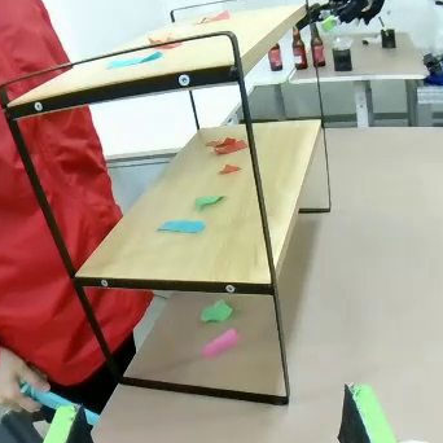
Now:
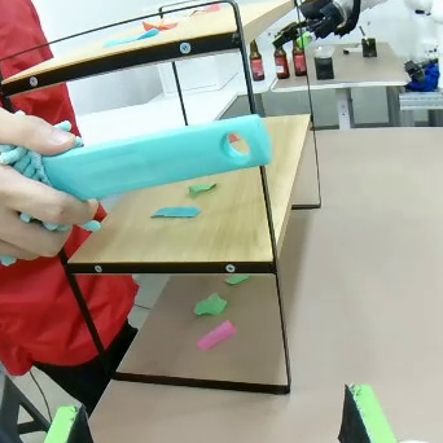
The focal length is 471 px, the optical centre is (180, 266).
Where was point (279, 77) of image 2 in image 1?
[297, 67]
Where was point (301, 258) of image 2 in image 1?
[307, 264]
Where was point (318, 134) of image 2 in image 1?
[329, 136]
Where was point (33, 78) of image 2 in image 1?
[37, 103]
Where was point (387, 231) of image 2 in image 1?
[395, 238]
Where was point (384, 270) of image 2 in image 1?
[389, 280]
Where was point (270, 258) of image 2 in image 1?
[267, 280]
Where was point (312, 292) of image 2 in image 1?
[317, 300]
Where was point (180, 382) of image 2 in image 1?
[184, 389]
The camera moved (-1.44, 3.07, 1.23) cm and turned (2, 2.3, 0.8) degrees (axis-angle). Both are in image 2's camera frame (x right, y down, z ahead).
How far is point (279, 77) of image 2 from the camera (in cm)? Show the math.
Match in image 1: (297, 67)
Lens distortion: too large to triangulate
Depth ≈ 208.7 cm
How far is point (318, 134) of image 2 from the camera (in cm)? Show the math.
Match in image 1: (329, 136)
Lens distortion: too large to triangulate
Depth ≈ 104.9 cm
